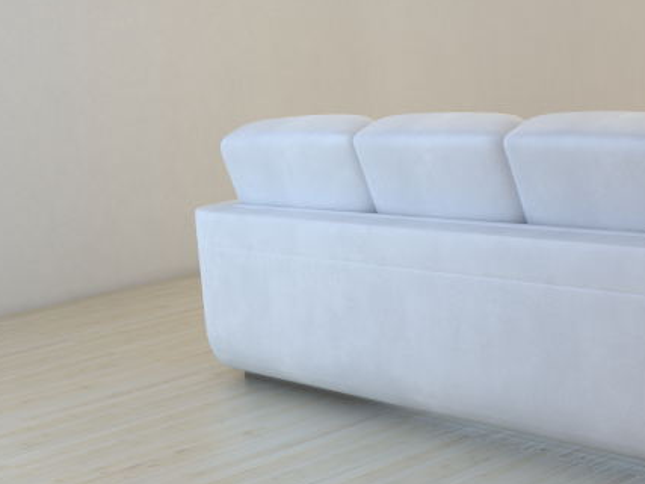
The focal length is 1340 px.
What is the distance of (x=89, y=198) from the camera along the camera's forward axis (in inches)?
241

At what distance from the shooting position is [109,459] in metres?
3.72

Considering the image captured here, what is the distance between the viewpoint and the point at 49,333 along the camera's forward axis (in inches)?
214

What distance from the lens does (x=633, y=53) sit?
28.4 feet

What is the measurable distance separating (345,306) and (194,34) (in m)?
2.92

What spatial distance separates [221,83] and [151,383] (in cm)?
240

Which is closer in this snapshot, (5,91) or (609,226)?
(609,226)

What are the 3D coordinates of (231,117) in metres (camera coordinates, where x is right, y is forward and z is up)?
(-0.45, 6.60, 0.62)

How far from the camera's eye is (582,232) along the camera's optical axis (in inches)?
129

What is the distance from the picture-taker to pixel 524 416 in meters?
3.39

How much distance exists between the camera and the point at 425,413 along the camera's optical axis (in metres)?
3.83

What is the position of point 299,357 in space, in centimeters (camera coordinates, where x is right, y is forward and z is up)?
(-7, 405, -35)

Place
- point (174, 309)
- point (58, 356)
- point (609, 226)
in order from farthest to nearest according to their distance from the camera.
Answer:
point (174, 309) > point (58, 356) > point (609, 226)

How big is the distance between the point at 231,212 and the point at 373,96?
3112 millimetres

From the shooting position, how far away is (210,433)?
387 cm

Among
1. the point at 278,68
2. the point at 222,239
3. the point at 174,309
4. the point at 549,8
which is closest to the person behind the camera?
the point at 222,239

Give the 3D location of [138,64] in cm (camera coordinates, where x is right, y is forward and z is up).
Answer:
(-86, 624, 83)

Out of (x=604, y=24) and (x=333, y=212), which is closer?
(x=333, y=212)

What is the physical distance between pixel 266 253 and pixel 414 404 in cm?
69

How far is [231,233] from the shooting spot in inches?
166

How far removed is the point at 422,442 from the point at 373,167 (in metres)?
0.78

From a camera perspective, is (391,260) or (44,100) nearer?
(391,260)

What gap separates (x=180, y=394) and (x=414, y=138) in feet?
4.13
